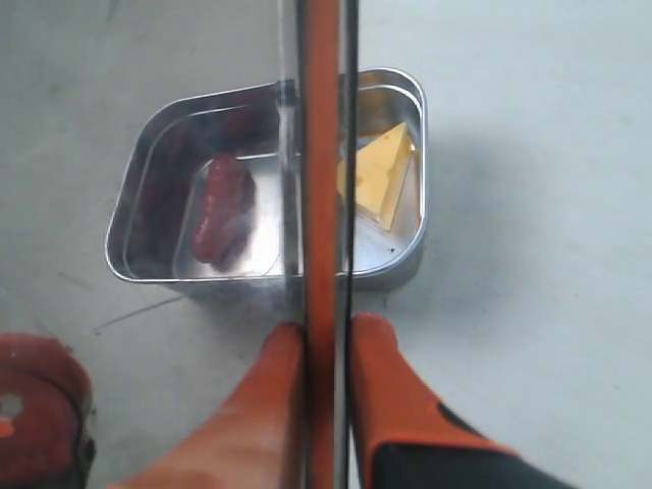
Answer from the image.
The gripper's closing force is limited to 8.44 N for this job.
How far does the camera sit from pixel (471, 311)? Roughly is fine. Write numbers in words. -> thirty-one centimetres
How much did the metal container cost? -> Can't tell from the photo
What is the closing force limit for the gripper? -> 8.44 N
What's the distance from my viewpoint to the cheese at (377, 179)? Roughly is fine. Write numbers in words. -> thirty-three centimetres
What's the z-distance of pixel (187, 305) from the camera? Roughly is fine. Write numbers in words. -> thirty-seven centimetres
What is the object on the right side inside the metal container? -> A wedge of yellow cheese
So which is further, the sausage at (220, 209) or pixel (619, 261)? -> the sausage at (220, 209)
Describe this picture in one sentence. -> An orange gripper is held over a pale surface where an open metal container holds a red sausage and a wedge of yellow cheese, with part of a round red object at the left edge.
